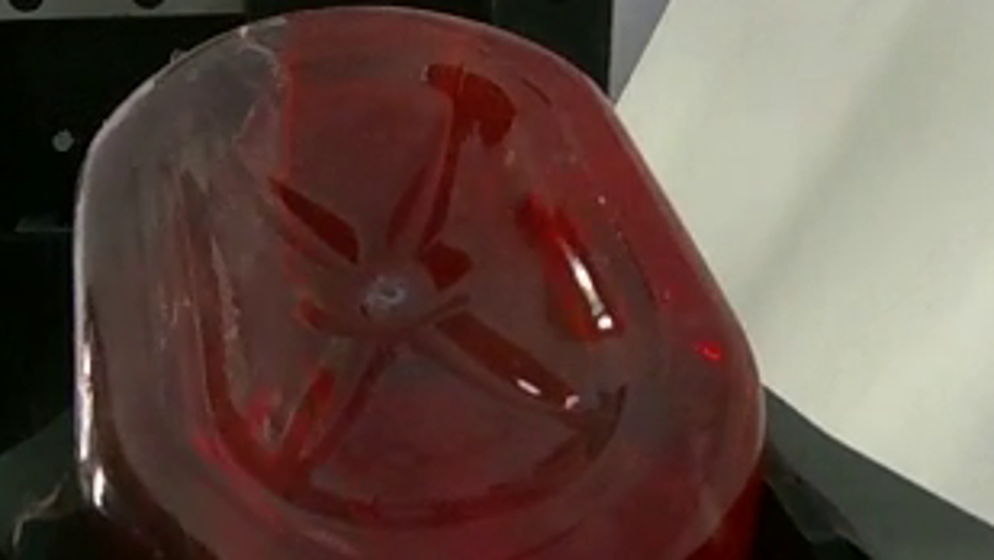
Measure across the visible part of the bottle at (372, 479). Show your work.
Actual size ≈ 5.4 cm
Edges: (82, 479), (754, 479)
Apparent size = 754 − 82 = 672 px
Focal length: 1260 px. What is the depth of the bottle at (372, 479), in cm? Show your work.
Depth = focal length × actual size / apparent size = 1260 × 5.4 / 672 = 10.1 cm
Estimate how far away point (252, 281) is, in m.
0.11
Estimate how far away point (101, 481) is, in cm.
10.0
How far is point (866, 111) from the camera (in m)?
0.54
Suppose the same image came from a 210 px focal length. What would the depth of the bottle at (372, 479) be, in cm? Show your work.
Depth = focal length × actual size / apparent size = 210 × 5.4 / 672 = 1.7 cm
